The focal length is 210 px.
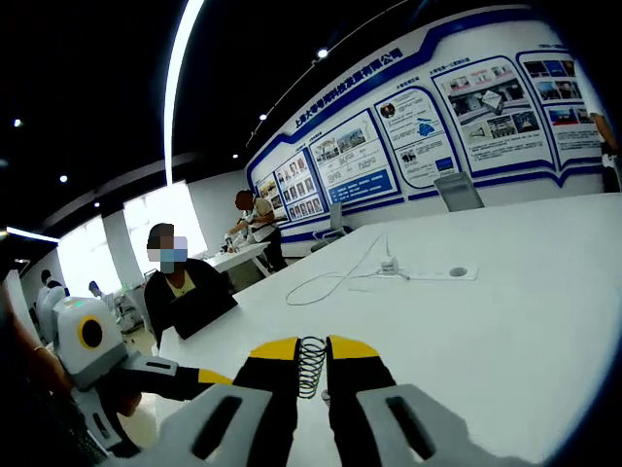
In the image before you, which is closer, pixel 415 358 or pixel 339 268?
pixel 415 358

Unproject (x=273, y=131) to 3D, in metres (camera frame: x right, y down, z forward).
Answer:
(-0.761, -2.018, 3.353)

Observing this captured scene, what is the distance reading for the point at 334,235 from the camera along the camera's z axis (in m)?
3.080

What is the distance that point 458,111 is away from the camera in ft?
4.130

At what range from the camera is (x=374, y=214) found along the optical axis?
2.536 m

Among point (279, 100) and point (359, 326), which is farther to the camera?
point (279, 100)

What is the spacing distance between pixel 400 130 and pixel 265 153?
2809 mm

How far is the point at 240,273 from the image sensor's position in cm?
245.6

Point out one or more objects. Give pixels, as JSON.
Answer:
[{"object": "person", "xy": [186, 286]}, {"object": "spring", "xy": [311, 365]}]

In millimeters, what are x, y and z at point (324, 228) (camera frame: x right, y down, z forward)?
(156, -209, 3384)

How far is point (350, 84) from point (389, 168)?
3.889 ft

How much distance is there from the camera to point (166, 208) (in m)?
3.582

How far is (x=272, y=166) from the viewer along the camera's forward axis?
12.390 ft

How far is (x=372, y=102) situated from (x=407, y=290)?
229.6cm

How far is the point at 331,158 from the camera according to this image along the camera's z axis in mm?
2668

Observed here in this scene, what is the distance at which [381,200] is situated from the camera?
238.2cm

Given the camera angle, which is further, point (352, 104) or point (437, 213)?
point (352, 104)

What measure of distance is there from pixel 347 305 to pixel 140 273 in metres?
4.769
